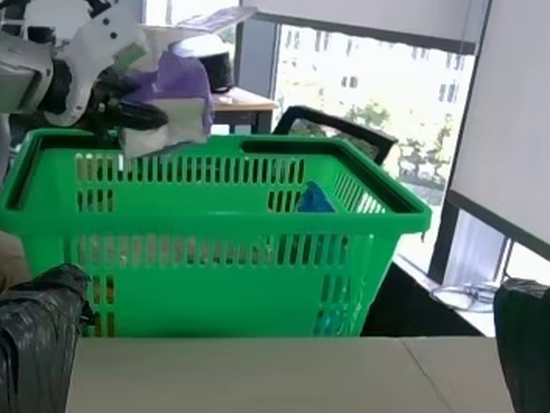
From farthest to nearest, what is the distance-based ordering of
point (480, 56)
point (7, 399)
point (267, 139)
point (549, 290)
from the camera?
1. point (480, 56)
2. point (267, 139)
3. point (549, 290)
4. point (7, 399)

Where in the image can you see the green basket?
(218, 243)

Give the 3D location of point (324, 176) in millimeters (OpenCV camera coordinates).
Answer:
(62, -37, 802)

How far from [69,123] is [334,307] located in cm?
30.8

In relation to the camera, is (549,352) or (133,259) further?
(133,259)

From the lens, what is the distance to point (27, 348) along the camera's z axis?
0.071 metres

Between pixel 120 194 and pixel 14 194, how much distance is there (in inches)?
9.12

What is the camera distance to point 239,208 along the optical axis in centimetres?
79.8

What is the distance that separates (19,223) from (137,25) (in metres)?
0.184

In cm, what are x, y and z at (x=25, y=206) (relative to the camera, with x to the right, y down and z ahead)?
(-23.0, 0.0, 55.1)

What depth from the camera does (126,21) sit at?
0.495 metres

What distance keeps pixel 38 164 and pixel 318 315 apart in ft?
1.172

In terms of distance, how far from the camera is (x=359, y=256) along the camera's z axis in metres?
0.607

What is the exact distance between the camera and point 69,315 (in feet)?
0.295

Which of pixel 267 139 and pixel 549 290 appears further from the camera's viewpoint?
pixel 267 139

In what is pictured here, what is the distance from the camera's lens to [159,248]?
0.546 m

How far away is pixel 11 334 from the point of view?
69 millimetres

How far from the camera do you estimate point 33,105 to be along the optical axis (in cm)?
46.6
